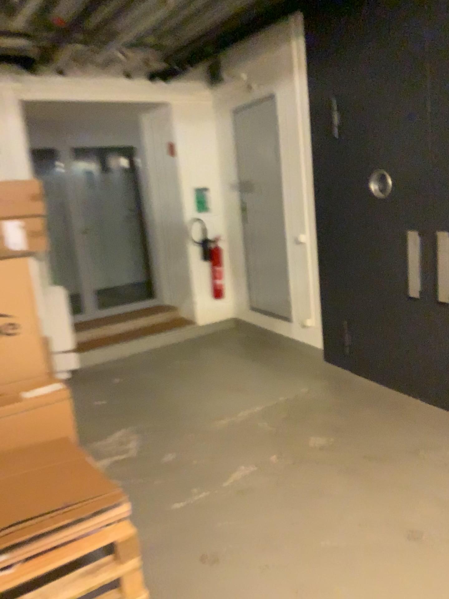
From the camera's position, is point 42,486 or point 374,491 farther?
point 374,491

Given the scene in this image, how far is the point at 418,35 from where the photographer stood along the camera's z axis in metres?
3.14

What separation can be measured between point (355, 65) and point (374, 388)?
244cm

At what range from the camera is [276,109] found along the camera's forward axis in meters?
4.70

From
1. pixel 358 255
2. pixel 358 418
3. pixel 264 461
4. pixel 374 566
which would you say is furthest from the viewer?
pixel 358 255

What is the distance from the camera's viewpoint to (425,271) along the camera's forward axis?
337 cm

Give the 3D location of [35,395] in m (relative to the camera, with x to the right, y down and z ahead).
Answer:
(-0.94, 0.51, 2.50)

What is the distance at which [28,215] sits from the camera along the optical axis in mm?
3176

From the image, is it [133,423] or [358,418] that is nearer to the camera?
[358,418]

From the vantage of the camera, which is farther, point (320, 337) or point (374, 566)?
point (320, 337)

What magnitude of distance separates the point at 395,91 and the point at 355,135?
0.48m

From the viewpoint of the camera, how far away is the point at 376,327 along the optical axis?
155 inches

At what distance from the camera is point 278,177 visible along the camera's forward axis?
4.83 meters

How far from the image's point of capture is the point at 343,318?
430 cm

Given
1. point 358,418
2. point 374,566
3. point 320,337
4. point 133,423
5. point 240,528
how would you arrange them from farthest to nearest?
point 320,337 > point 133,423 > point 358,418 > point 240,528 > point 374,566

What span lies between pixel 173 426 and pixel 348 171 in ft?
7.75

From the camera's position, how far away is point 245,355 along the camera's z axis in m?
4.94

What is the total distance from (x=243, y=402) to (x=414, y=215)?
1.85 m

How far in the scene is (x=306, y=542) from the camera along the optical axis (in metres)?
2.26

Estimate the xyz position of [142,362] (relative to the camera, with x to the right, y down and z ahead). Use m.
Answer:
(-0.80, 0.69, 4.98)

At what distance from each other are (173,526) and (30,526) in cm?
111

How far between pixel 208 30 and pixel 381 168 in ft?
5.89

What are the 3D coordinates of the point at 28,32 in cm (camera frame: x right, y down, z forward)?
(-157, -209, 402)
